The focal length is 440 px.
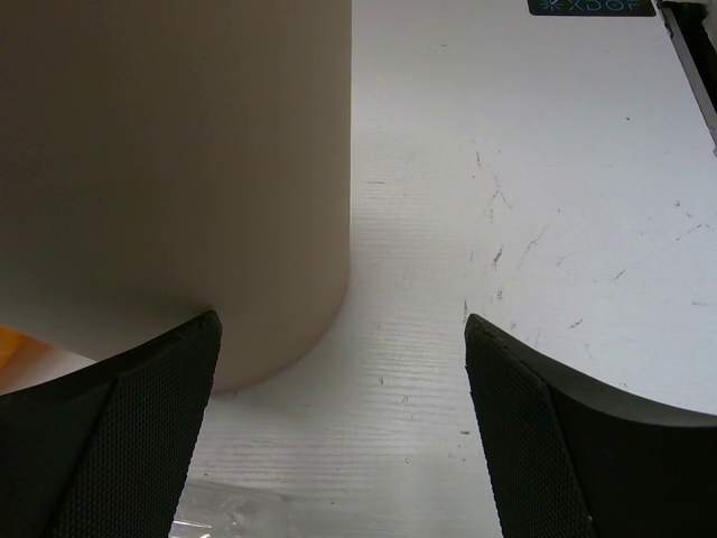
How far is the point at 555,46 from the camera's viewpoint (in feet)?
1.215

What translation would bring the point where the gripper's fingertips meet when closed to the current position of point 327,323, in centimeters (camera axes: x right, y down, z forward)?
(-1.1, 1.0, 10.0)

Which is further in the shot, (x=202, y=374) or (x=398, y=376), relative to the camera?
(x=398, y=376)

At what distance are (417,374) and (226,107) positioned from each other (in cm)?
18.8

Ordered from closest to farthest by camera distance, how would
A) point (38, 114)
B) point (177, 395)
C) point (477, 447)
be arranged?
point (38, 114), point (177, 395), point (477, 447)

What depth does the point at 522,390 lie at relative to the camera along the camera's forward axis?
95 mm

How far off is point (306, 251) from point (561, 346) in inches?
6.61

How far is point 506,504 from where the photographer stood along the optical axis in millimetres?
105

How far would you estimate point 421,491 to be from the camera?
0.713 ft

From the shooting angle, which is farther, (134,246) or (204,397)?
(204,397)

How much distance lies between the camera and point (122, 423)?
0.089 metres

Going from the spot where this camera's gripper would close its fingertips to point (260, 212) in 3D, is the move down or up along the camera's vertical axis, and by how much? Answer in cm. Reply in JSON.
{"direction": "up", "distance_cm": 3.4}

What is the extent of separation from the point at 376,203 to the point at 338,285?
0.279ft

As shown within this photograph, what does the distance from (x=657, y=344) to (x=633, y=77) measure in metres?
0.230

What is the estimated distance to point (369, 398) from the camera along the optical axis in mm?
240

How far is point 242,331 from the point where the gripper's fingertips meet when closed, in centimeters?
4.5

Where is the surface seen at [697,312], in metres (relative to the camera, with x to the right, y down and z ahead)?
(0.200, 0.022, 0.256)

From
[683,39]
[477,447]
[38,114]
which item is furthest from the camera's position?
[683,39]

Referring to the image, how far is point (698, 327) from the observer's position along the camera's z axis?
0.252 m

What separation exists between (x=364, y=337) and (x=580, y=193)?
18.0 centimetres

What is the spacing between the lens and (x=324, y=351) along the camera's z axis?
0.829 feet

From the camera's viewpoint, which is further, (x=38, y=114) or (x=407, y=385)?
(x=407, y=385)

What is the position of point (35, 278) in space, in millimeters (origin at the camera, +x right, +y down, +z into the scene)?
(-77, 1, 103)

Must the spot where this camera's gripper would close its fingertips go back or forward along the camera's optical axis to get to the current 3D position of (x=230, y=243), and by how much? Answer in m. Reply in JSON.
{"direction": "back", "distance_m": 0.026}

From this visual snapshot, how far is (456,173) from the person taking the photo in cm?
31.0

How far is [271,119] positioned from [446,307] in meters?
0.184

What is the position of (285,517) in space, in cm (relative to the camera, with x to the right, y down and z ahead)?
(-3.6, 11.9, 21.4)
